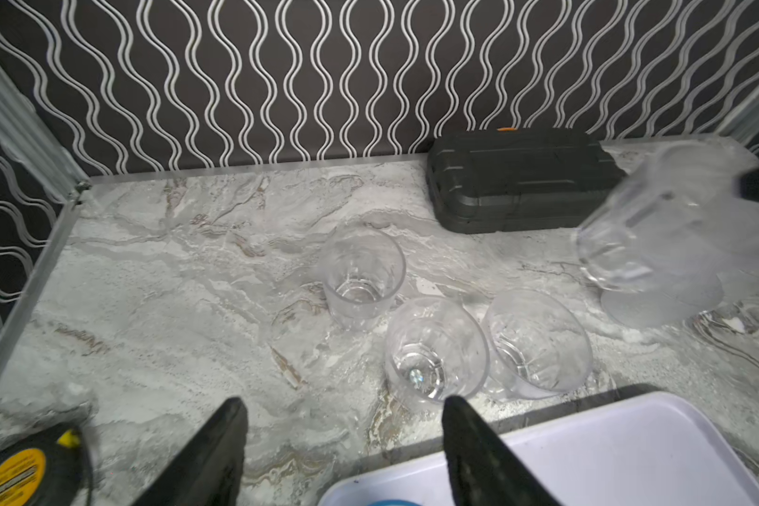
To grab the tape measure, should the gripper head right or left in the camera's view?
left
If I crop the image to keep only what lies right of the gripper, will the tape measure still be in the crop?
no
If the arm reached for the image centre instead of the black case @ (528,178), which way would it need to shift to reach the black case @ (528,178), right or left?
right
